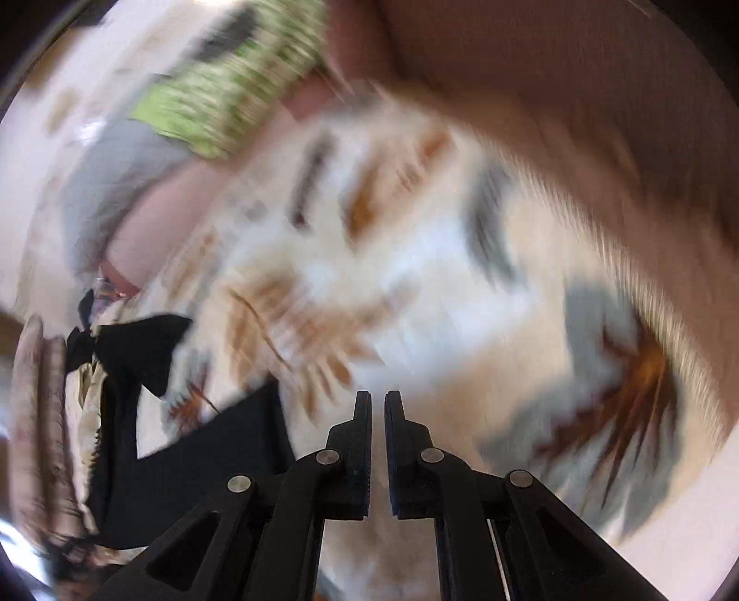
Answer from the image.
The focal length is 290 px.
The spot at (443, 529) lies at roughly 0.053 m from the camera.
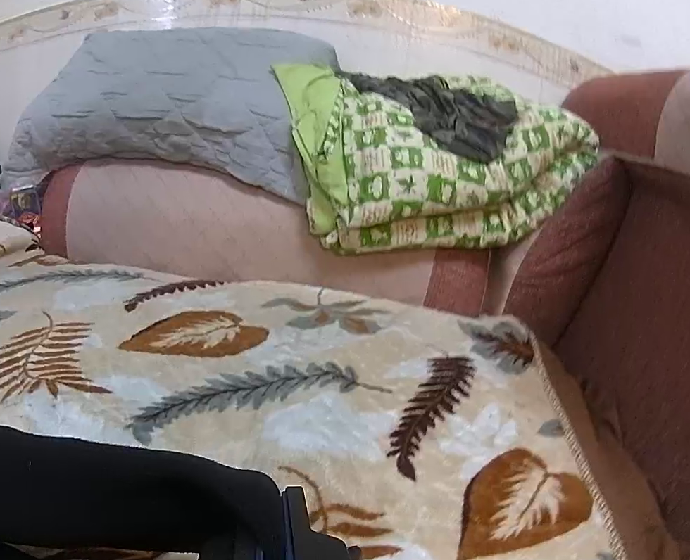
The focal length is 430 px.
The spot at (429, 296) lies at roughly 0.671 m from the camera.
